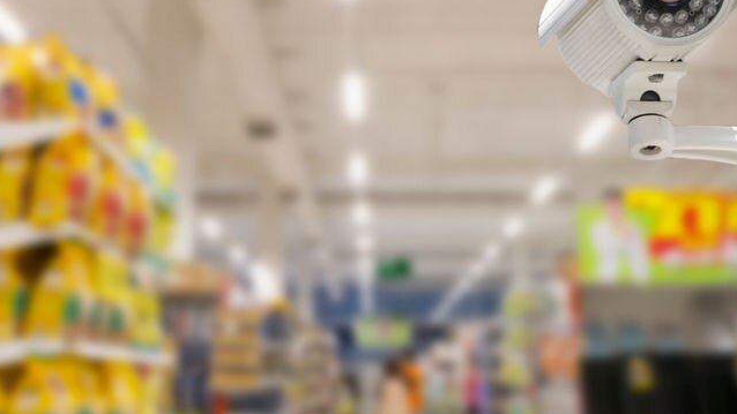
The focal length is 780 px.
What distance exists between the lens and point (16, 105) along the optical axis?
86.0 inches

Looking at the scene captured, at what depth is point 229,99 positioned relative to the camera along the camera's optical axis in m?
11.1

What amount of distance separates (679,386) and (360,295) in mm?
26572

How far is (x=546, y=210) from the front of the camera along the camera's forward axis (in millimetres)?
16664

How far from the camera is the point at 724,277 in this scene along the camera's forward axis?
16.9 feet

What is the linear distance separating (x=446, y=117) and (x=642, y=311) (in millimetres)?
6255

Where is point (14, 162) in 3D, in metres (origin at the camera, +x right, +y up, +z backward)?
(-1.00, 0.13, -2.18)

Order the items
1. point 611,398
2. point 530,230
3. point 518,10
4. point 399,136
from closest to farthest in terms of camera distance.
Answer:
point 611,398
point 518,10
point 399,136
point 530,230

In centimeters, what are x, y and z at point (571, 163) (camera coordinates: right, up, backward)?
(344, 75, -1326)

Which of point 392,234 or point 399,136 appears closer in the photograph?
point 399,136

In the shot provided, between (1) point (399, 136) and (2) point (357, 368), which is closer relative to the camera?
(1) point (399, 136)

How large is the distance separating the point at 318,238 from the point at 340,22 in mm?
10883

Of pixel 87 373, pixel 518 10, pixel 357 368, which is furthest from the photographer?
pixel 357 368

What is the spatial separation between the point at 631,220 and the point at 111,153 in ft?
12.6

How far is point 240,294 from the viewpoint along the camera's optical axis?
369 inches

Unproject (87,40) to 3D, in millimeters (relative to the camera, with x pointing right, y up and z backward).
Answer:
(-3574, 2114, -9817)

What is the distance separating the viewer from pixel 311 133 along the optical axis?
12.6 m

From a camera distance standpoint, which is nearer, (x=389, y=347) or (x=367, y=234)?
(x=367, y=234)

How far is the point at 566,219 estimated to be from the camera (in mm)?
17569

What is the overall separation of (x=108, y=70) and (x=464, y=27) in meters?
5.00

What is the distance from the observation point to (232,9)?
25.3 feet

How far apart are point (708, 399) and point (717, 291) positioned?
1.87m

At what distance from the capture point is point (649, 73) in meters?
0.54
